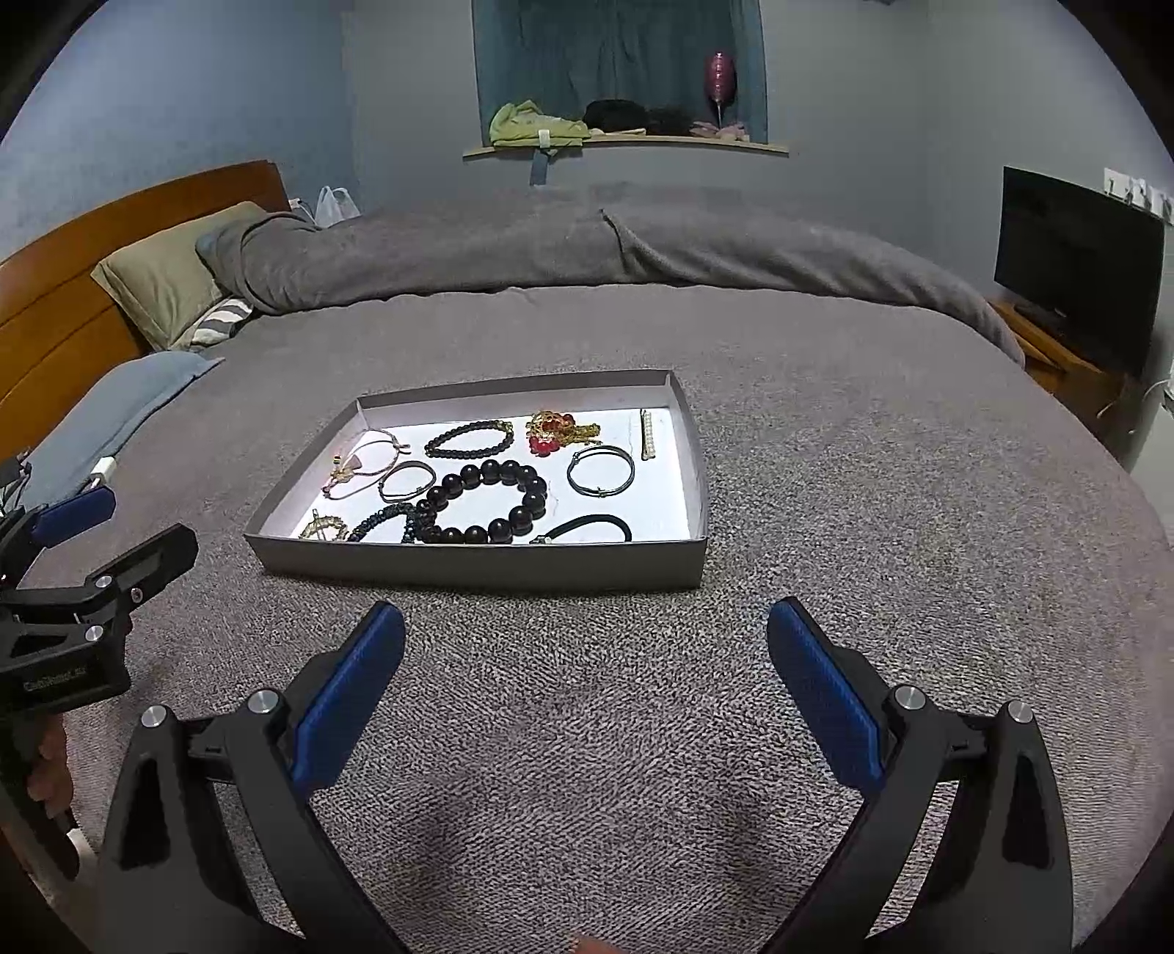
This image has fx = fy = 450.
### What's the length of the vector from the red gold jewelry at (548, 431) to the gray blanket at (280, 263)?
39.8 inches

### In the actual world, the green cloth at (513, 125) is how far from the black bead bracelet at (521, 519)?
90.7 inches

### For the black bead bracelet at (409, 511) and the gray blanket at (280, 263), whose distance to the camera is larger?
the gray blanket

